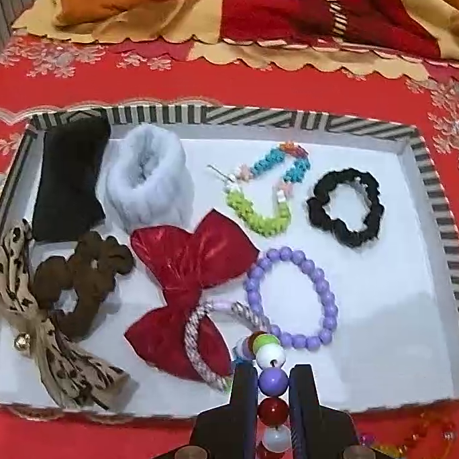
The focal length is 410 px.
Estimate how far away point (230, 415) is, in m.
0.097
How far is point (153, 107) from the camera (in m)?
0.296
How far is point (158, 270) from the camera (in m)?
0.248
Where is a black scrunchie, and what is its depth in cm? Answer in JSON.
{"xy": [366, 184], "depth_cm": 31.5}
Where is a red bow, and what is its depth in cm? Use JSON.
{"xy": [187, 263], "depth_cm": 25.7}
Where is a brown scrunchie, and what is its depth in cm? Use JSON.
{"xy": [98, 260], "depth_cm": 25.7}
